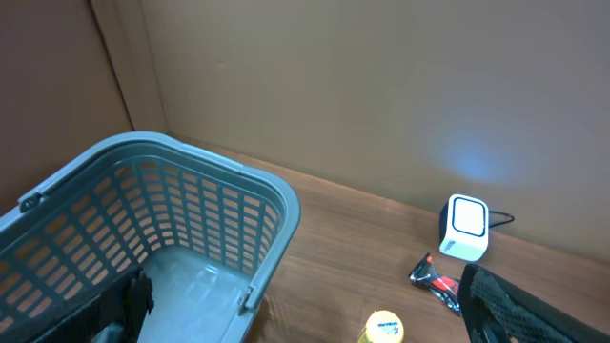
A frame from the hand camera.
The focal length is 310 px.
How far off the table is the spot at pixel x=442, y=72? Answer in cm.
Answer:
Approx. 34.3 cm
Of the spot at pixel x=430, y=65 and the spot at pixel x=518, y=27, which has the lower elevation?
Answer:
The spot at pixel x=430, y=65
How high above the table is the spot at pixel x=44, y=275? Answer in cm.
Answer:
Approx. 18.7 cm
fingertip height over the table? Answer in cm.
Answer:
Approx. 49.2 cm
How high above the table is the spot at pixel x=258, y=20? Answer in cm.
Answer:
Approx. 36.5 cm
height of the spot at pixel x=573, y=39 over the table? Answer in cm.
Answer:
Approx. 44.1 cm
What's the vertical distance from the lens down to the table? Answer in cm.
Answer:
Approx. 58.2 cm
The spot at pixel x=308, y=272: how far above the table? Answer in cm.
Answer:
Approx. 0.0 cm
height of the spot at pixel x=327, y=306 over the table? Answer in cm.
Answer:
Approx. 0.0 cm
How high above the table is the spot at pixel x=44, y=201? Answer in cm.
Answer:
Approx. 27.6 cm
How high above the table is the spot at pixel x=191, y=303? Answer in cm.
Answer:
Approx. 3.0 cm
